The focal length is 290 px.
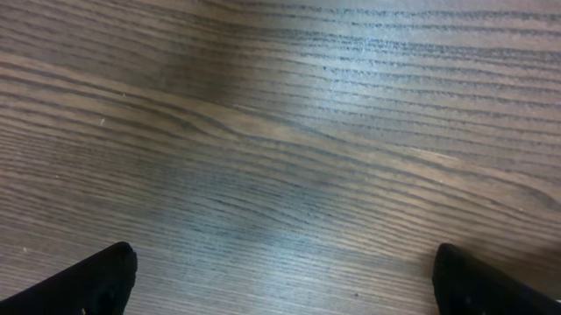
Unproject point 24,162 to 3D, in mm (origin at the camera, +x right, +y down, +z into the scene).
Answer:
(-145, 2, 158)

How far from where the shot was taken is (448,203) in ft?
0.564

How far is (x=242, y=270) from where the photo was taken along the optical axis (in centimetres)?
18.4

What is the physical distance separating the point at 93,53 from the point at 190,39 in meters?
0.050

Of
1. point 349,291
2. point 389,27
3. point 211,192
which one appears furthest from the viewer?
point 349,291

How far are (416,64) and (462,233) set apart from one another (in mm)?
111

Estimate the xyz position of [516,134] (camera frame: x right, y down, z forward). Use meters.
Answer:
(0.133, -0.014, 0.159)

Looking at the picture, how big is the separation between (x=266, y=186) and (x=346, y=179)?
4.7 cm

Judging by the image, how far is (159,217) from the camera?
171mm

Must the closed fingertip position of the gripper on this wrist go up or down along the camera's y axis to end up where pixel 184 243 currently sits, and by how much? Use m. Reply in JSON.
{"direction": "down", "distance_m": 0.020}

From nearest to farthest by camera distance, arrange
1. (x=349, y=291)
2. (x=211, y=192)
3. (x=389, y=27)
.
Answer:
(x=389, y=27), (x=211, y=192), (x=349, y=291)

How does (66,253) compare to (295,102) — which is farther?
(66,253)

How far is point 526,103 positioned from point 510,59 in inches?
1.06

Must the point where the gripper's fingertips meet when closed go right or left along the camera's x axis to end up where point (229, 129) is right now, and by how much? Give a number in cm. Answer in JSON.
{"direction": "left", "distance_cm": 2.8}

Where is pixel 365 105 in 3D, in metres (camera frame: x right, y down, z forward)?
(0.045, -0.029, 0.152)

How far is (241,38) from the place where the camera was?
140 mm

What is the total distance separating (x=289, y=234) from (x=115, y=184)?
10.7 centimetres

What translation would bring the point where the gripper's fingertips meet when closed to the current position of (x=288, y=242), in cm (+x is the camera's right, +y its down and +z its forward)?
(0.5, 1.9, 8.3)

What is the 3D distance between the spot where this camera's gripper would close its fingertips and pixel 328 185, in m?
0.079

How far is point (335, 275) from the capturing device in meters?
0.187

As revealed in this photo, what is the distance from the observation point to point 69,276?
6.9 centimetres

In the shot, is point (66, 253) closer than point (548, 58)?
No

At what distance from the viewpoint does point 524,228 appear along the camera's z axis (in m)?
0.179

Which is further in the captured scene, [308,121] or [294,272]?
[294,272]

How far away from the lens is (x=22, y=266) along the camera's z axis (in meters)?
0.180

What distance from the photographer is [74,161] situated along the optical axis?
0.159 meters

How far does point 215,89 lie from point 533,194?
0.198 metres
